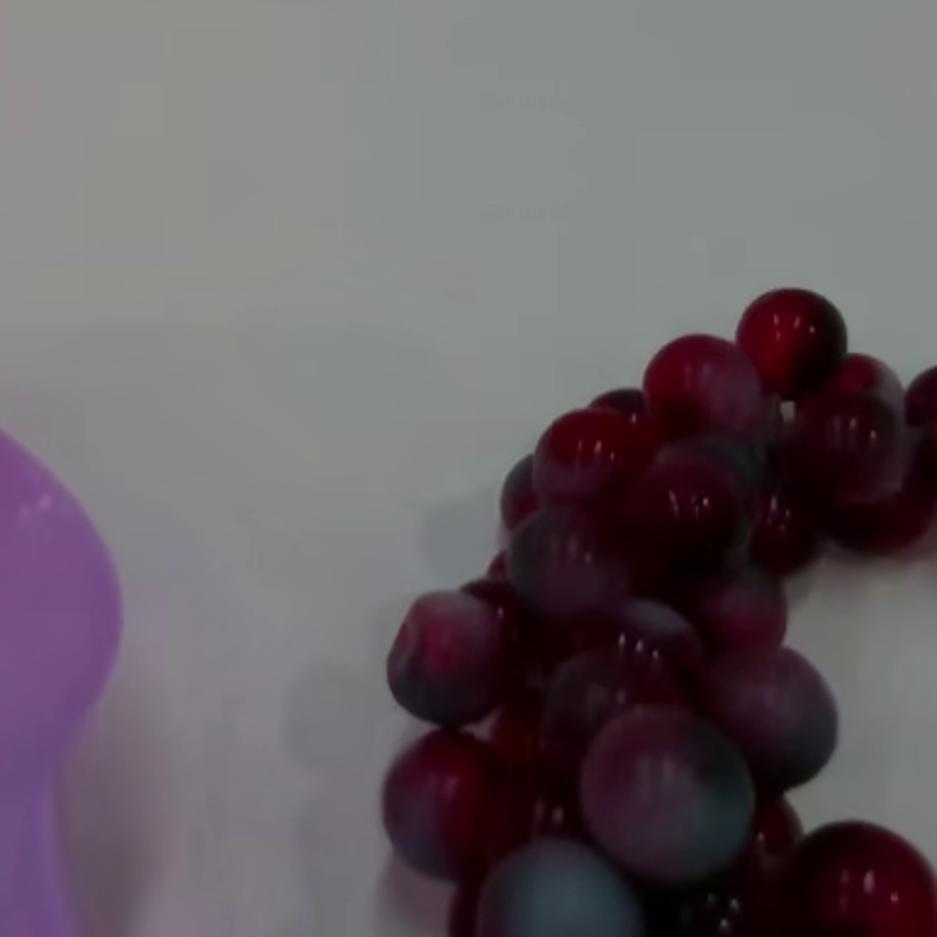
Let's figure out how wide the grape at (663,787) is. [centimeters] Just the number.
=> 2.1
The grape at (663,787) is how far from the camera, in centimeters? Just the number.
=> 17.8
